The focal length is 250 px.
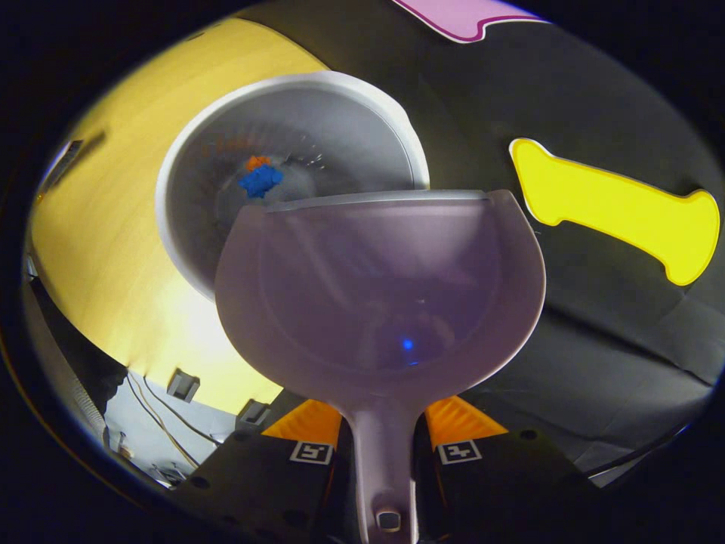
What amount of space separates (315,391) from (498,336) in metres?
0.109

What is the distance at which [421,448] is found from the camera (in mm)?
69

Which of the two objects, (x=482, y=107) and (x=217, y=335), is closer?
(x=482, y=107)

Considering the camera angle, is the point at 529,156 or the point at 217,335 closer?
the point at 529,156

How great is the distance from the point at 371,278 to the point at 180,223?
0.196m

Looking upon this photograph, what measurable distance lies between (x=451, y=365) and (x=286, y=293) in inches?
4.77

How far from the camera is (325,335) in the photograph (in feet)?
0.507

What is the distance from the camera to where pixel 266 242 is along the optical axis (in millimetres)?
171

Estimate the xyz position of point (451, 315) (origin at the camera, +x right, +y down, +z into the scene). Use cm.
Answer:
(5.8, 3.2, 14.9)

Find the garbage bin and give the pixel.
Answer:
[306,121]

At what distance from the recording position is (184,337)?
32.9 centimetres

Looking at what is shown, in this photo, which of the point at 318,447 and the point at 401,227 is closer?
the point at 318,447

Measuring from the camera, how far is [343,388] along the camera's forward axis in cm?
11.7

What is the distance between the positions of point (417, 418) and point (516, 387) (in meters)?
0.623

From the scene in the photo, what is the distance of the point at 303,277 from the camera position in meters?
0.168

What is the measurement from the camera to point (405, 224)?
158 mm

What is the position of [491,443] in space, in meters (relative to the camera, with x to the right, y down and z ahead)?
(0.044, 0.069, 0.056)

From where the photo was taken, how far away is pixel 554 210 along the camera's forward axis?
0.821 feet

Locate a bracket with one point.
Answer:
(182, 384)
